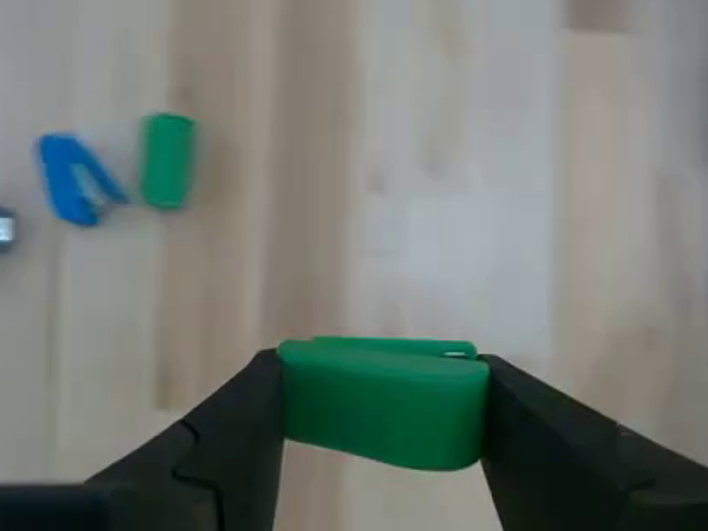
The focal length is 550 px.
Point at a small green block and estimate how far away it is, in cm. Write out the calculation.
Pixel: (387, 405)
Opposite edges: (374, 458), (384, 351)
Span in the image = sqrt((384 - 374)**2 + (458 - 351)**2) = 107 px
Physical span ~ 1.8 cm
Distance = focal length * physical span / span in the image = 550 * 1.8 / 107 = 9.3 cm
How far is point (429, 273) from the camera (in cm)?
24.7
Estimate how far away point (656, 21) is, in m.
0.26
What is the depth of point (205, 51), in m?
0.25
